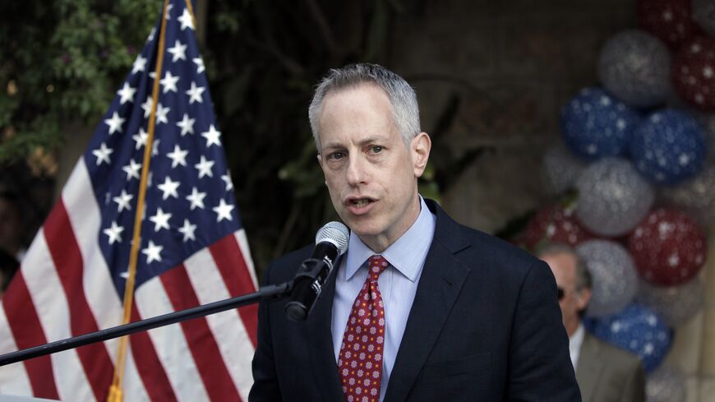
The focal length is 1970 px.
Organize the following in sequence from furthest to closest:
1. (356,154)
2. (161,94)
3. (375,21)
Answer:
(375,21), (161,94), (356,154)

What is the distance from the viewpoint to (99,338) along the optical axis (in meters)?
3.16

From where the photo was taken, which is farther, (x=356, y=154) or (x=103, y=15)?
(x=103, y=15)

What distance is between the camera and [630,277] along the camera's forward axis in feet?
27.9

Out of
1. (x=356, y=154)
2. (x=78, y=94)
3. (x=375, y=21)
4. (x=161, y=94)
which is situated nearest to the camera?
(x=356, y=154)

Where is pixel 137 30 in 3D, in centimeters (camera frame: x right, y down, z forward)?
(-93, -72, 829)

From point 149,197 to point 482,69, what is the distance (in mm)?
4578

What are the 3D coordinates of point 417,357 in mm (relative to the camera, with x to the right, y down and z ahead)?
(109, 284, 3582)

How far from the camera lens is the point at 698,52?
8.22 m

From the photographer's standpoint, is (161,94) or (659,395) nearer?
(161,94)

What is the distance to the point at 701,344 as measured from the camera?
31.6ft

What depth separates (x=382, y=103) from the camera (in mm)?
3748

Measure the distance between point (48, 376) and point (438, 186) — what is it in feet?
13.9

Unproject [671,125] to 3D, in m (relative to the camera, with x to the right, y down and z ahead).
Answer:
(1.32, -0.32, 8.28)

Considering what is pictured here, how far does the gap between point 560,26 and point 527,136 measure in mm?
613

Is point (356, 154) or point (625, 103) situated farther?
point (625, 103)

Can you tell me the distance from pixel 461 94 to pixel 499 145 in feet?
1.33

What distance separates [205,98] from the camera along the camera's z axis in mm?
6426

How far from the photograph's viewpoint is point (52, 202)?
35.9ft

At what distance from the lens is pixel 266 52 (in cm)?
1104

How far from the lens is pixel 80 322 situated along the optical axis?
631 centimetres

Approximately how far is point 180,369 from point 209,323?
17cm

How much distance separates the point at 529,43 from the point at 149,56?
421 cm
